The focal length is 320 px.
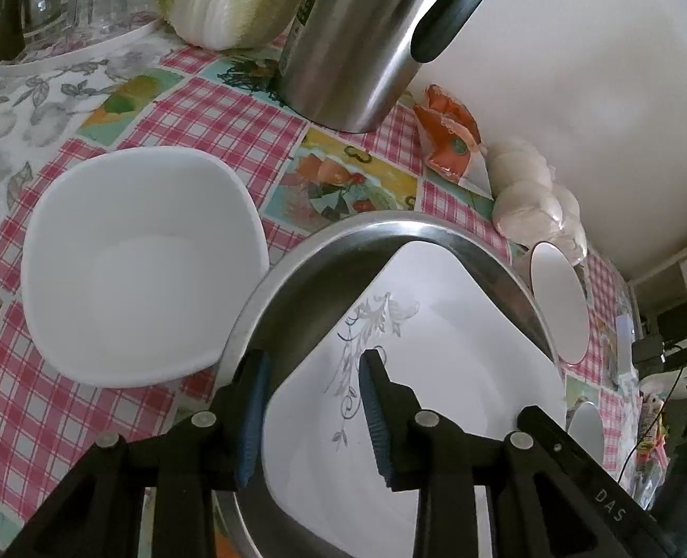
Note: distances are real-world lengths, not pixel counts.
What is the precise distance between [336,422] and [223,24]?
0.33 metres

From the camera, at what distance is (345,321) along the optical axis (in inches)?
6.10

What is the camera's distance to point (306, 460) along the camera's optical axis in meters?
0.13

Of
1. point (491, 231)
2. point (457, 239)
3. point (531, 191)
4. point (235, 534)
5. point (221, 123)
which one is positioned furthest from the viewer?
point (491, 231)

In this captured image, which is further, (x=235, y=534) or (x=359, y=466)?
(x=359, y=466)

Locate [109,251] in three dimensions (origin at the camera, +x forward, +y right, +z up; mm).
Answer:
(153, -137, 16)

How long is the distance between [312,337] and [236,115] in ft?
0.66

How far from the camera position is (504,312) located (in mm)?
208

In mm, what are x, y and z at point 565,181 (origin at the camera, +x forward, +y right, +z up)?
(459, 401, 169)

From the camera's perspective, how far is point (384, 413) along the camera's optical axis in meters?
0.09

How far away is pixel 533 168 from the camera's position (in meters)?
0.30

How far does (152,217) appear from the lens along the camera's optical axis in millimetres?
156

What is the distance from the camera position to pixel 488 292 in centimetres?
20.9

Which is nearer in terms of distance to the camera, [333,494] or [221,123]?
[333,494]

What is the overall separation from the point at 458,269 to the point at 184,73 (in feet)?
0.97

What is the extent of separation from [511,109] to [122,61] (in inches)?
20.04

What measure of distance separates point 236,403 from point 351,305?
0.08m

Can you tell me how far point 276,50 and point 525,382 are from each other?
1.360 feet

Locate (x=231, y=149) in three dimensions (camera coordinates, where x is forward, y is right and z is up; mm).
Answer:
(221, -83, 99)

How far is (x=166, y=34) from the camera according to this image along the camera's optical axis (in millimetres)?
250

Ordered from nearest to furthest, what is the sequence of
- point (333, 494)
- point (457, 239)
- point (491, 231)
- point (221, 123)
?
point (333, 494) < point (457, 239) < point (221, 123) < point (491, 231)

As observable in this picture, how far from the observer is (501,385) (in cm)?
19.5
